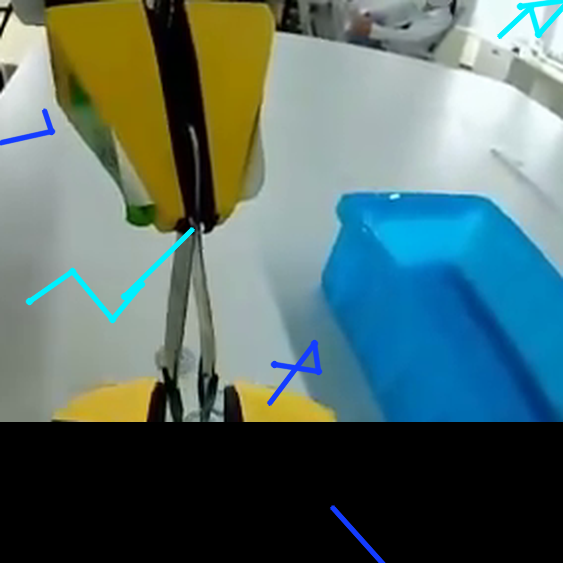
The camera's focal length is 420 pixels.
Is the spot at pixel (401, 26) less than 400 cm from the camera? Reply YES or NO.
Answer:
YES.
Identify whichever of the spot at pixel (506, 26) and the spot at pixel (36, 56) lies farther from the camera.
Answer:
The spot at pixel (506, 26).
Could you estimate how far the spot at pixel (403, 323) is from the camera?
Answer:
16.3 cm.
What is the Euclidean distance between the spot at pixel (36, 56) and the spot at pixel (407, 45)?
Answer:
205.6 cm.
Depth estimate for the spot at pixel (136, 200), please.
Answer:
7.0 cm.
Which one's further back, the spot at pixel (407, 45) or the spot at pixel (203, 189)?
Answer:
The spot at pixel (407, 45).
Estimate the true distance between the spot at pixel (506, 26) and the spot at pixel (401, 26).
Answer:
310.7 cm.
